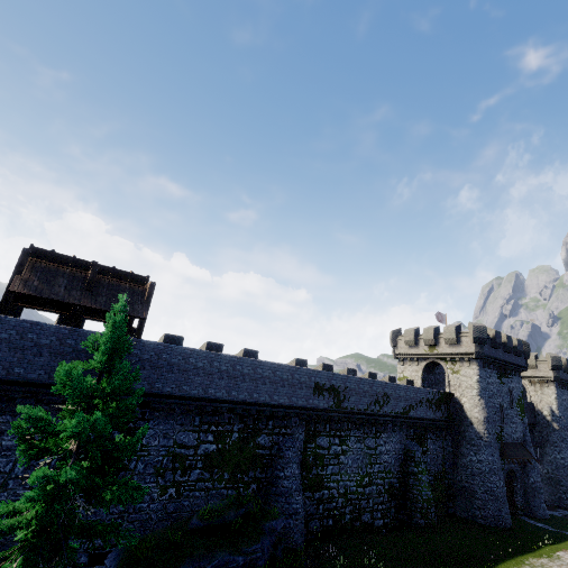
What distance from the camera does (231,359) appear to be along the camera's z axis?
22607mm

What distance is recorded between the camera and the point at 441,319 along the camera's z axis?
1884 inches

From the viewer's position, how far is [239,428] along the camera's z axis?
22794 millimetres

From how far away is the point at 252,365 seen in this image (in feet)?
76.6

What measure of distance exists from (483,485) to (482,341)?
489 inches

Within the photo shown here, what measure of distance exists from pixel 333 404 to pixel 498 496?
59.6ft

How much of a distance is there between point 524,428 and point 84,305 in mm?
42917

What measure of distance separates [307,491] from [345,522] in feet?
14.2

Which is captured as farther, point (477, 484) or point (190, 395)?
point (477, 484)

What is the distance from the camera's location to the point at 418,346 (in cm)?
4013

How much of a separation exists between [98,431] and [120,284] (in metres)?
11.7

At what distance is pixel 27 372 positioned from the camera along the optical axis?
17.1 meters

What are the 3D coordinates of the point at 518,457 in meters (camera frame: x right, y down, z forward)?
(22.59, 16.63, 34.01)

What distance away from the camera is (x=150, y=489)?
19615 mm

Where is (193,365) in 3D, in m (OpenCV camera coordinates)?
(-5.02, 4.56, 21.24)

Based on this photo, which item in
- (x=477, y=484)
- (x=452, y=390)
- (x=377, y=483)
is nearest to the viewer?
(x=377, y=483)

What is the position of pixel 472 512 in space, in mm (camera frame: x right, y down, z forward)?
(16430, 19757, 31358)

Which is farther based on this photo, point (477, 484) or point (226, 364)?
point (477, 484)

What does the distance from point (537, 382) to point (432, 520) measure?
29.2m

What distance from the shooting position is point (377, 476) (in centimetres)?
2868

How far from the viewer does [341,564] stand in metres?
20.7

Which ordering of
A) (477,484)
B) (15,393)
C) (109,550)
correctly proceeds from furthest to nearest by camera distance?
(477,484) → (109,550) → (15,393)

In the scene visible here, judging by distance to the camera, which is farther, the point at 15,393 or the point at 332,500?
the point at 332,500
